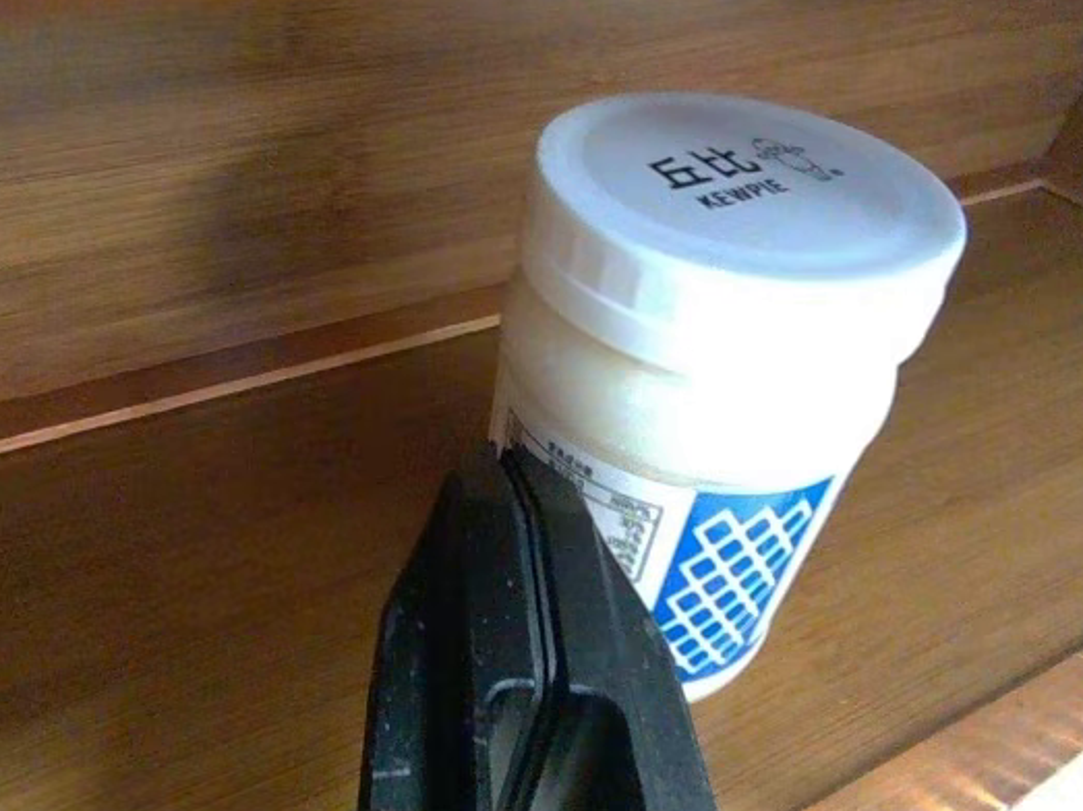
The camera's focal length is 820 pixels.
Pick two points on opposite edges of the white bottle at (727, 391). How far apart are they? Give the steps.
Physical size ≈ 5.0 cm
Edges: (512, 285), (858, 455)
Size in pixels = √((858 − 512)² + (455 − 285)²) = 386 px
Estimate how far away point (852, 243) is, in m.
0.09
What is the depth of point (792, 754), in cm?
14.0
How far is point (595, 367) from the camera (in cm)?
8.9
